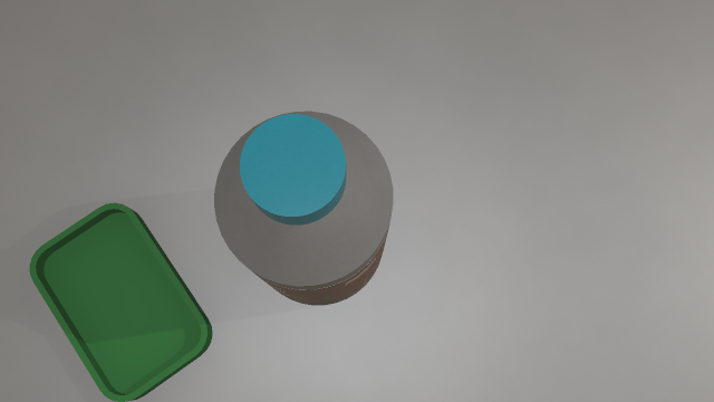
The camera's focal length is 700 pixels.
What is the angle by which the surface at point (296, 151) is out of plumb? approximately 90°
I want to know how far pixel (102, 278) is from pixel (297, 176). approximately 16.5 cm
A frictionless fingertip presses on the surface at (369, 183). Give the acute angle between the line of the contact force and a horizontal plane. approximately 33°
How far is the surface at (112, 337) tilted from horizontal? approximately 0°
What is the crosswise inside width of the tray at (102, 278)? approximately 4.8 cm
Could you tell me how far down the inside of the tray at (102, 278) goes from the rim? approximately 0.8 cm
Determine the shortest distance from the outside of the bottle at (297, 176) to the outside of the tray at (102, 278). approximately 3.1 cm
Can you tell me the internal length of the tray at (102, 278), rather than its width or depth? approximately 7.6 cm
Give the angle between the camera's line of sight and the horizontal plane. approximately 78°
